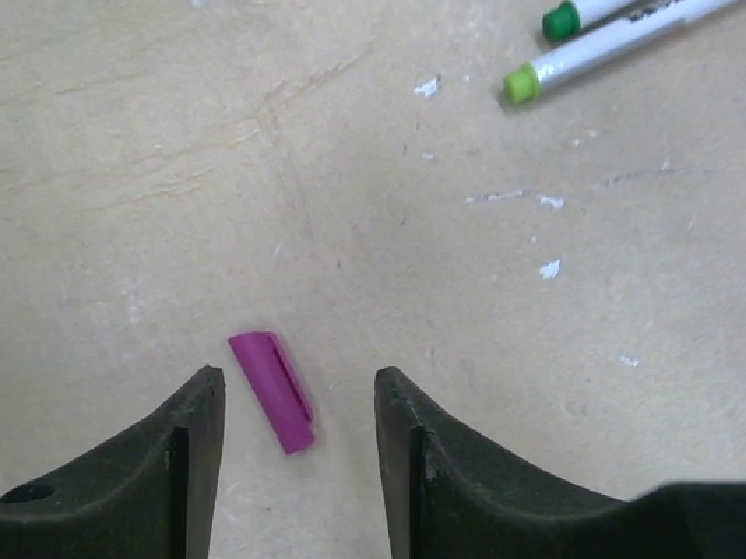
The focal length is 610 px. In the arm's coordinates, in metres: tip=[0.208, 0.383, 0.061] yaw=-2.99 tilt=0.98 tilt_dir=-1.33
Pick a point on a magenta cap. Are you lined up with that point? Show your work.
Magenta cap: pixel (257, 350)
Where the gripper would land, going straight down: (320, 375)
Error right in the image ≈ -0.019 m
Error up in the image ≈ 0.008 m
Image right, in the arm's axes = (cos(yaw), sin(yaw)) = (cos(-2.99), sin(-2.99)) = (-0.989, -0.151)
Image up, in the arm's axes = (-sin(yaw), cos(yaw)) = (0.151, -0.989)
Move = error right · image right + error up · image up = -0.019 · (-0.989, -0.151) + 0.008 · (0.151, -0.989) = (0.020, -0.005) m
Goal = tip + move = (0.208, 0.383) + (0.020, -0.005) = (0.228, 0.378) m
Distance to move = √(0.020² + (-0.005)²) = 0.021 m
Lined up (within 0.02 m)? 0.021 ≥ 0.02, so no
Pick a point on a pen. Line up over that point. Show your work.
Pen: pixel (579, 62)
Where the gripper would land, going straight down: (320, 375)
Error right in the image ≈ 0.081 m
Error up in the image ≈ 0.095 m
Image right, in the arm's axes = (cos(yaw), sin(yaw)) = (cos(-2.99), sin(-2.99)) = (-0.989, -0.151)
Image up, in the arm's axes = (-sin(yaw), cos(yaw)) = (0.151, -0.989)
Move = error right · image right + error up · image up = 0.081 · (-0.989, -0.151) + 0.095 · (0.151, -0.989) = (-0.066, -0.106) m
Goal = tip + move = (0.208, 0.383) + (-0.066, -0.106) = (0.142, 0.277) m
Distance to move = √((-0.066)² + (-0.106)²) = 0.125 m
Lined up before moving (within 0.02 m)? 0.125 ≥ 0.02, so no
